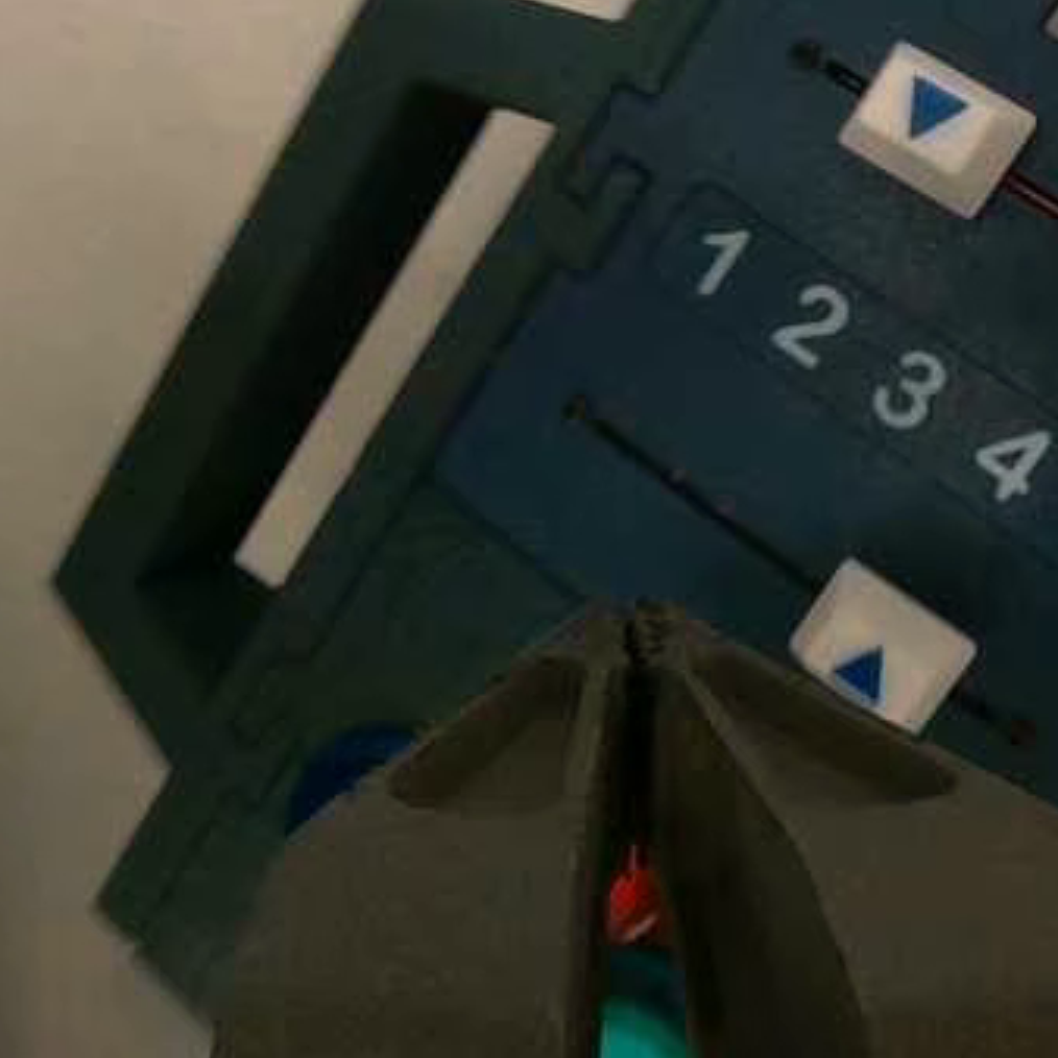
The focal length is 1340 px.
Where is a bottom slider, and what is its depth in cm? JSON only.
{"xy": [884, 640], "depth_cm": 16.1}
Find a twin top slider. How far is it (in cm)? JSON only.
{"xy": [937, 111], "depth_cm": 14.8}
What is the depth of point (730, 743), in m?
0.095
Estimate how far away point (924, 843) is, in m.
0.081
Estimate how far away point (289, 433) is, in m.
0.227
